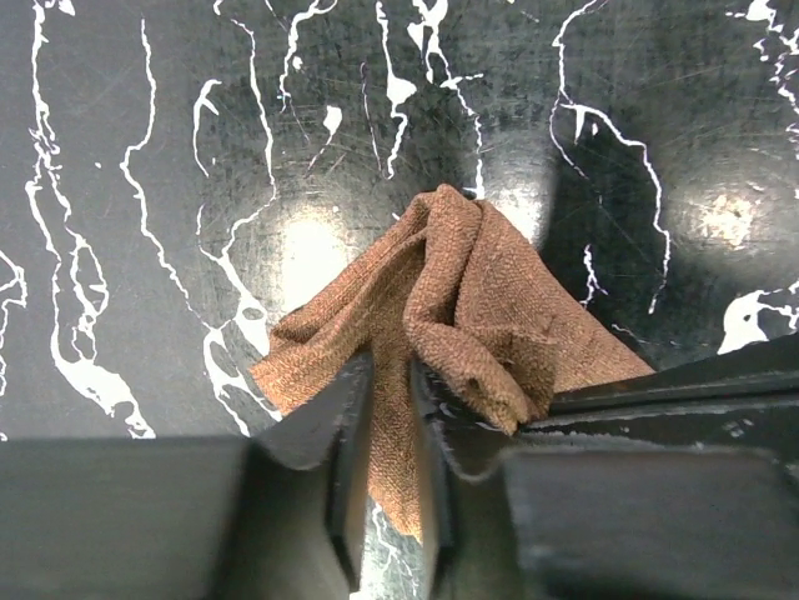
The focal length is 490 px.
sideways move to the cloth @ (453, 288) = Right 1.4 centimeters.
